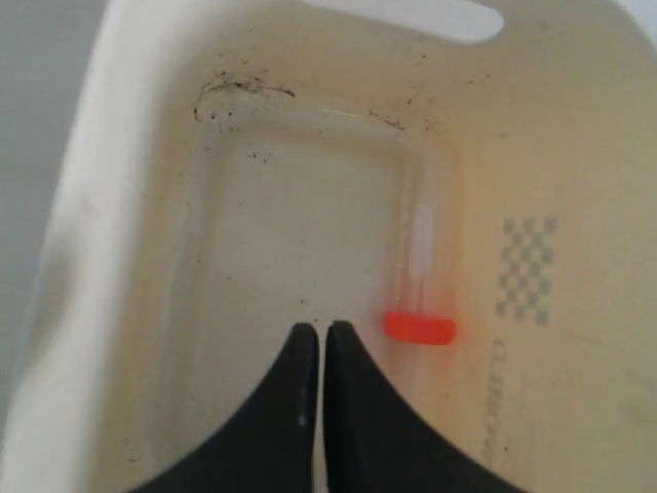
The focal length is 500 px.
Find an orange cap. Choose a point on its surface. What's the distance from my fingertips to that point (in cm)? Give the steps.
Where the fingertips would meet: pixel (324, 359), depth: about 12.0 cm
Orange cap: pixel (420, 327), depth: about 25.4 cm
Ahead = object depth - fingertip depth = 25.4 - 12.0 = 13.4 cm
Right of the fingertips: about 4.8 cm
Down from the fingertips: about 1.9 cm
Straight-line distance = sqrt(ahead^2 + right^2 + down^2) = sqrt(13.4^2 + 4.8^2 + 1.9^2) = 14.4 cm
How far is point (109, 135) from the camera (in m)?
0.138
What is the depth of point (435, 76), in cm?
22.8
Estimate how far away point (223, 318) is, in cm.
25.6
